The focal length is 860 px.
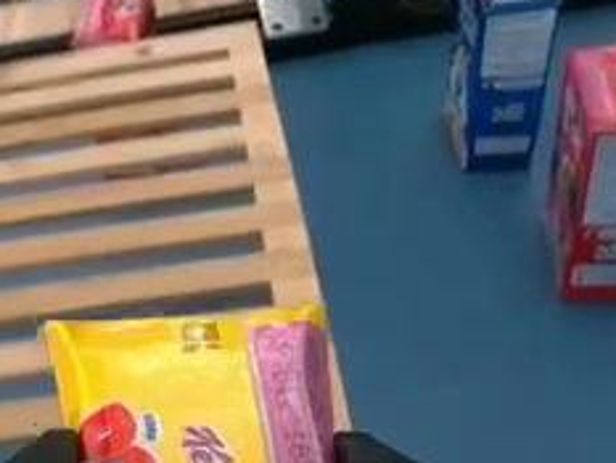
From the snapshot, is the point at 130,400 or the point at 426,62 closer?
the point at 130,400

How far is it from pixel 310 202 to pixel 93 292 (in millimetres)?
295

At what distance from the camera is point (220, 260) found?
1.027ft

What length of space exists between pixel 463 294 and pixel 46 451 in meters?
0.446

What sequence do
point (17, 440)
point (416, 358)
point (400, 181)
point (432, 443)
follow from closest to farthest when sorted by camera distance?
1. point (17, 440)
2. point (432, 443)
3. point (416, 358)
4. point (400, 181)

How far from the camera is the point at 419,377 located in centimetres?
47.7

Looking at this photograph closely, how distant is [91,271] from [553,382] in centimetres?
26.2

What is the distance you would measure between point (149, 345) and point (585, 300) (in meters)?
0.437

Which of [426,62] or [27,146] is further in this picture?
[426,62]

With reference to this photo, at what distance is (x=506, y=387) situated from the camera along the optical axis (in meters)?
0.472

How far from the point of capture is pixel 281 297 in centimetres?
29.8

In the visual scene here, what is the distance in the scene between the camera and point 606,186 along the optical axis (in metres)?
0.456

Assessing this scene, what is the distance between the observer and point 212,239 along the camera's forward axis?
322mm

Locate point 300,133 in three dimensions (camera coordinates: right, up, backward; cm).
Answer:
(-0.9, 6.9, -64.0)

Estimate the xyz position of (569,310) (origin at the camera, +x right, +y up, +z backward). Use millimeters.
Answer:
(141, -46, -510)

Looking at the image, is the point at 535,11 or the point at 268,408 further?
the point at 535,11

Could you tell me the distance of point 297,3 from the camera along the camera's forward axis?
0.730 metres

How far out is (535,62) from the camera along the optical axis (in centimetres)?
54.1

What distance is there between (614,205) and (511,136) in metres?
0.126

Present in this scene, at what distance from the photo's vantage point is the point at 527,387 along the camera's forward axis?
0.472 metres

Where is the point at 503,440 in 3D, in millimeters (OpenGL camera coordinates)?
(95, -105, -447)

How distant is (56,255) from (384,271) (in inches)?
10.25

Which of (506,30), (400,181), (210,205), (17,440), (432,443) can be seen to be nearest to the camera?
(17,440)
